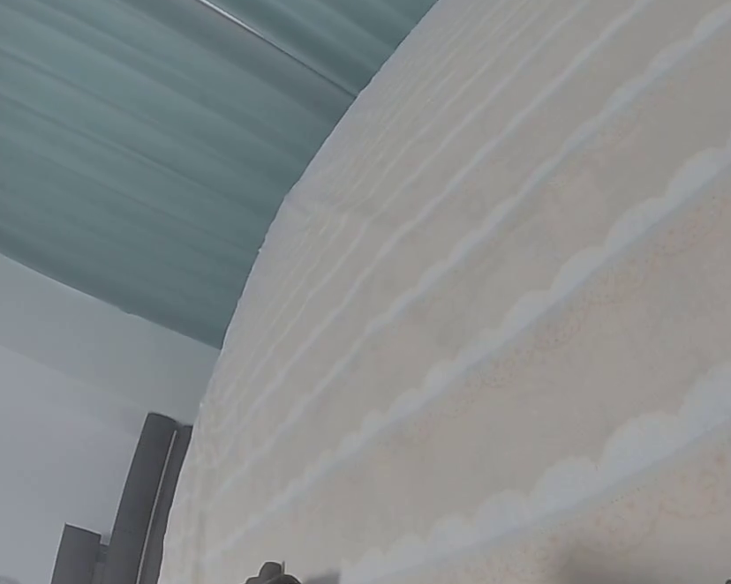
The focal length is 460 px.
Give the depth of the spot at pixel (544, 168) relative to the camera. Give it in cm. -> 21.9 cm.
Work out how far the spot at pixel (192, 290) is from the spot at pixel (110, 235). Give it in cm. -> 47.0 cm.
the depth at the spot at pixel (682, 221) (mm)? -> 125 mm.
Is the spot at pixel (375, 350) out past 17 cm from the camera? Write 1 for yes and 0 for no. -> 1
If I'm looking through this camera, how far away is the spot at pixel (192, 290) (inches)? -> 91.6 in.
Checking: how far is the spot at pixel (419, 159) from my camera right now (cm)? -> 40.9 cm.
